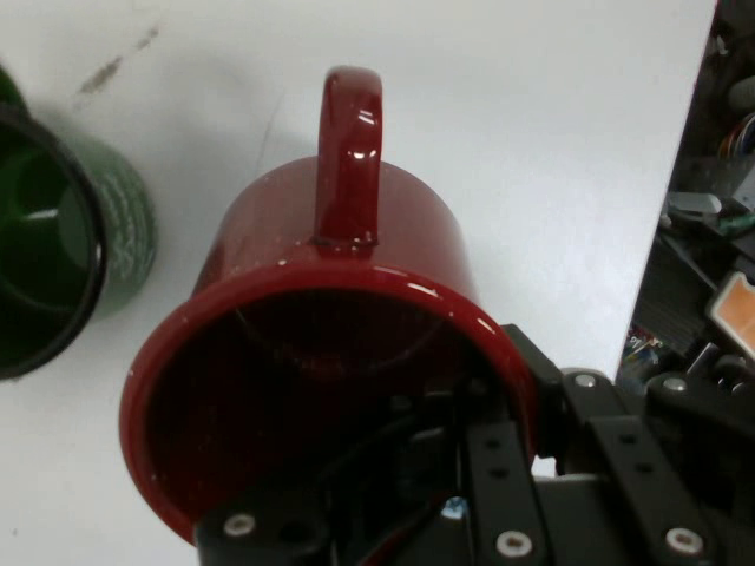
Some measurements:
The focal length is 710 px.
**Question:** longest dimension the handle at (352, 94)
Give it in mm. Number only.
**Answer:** 36

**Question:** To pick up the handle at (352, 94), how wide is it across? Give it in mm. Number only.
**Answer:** 12

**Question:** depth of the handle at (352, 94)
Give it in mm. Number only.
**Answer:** 138

